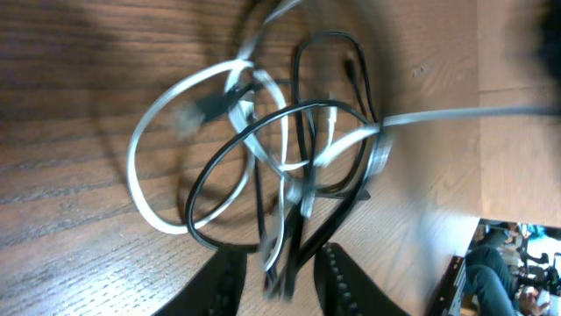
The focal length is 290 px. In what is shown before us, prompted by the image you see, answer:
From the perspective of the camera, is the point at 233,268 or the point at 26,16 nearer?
the point at 233,268

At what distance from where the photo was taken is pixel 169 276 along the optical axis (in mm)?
159

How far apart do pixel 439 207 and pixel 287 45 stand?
0.482 metres

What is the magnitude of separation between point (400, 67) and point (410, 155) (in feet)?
0.431

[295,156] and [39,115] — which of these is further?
[295,156]

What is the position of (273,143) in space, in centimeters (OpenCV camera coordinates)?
(-0.7, -1.1, 21.6)

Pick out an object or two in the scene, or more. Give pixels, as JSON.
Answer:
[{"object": "white cable", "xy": [140, 128]}, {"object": "black cable", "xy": [296, 66]}]

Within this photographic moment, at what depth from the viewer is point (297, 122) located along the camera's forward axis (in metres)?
0.235

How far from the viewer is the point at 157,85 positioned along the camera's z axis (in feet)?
0.498

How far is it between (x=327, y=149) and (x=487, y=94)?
79.5cm

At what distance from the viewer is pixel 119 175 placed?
0.139 metres

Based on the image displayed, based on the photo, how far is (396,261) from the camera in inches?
15.71

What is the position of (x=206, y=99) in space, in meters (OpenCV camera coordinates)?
(-0.046, -0.036, 0.173)

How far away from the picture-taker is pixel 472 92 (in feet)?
2.481

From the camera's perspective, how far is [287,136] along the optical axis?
228 millimetres

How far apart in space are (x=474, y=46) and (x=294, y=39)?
30.36 inches

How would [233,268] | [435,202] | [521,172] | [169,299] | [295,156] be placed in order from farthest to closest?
1. [521,172]
2. [435,202]
3. [295,156]
4. [169,299]
5. [233,268]

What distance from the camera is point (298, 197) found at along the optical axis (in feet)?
0.774
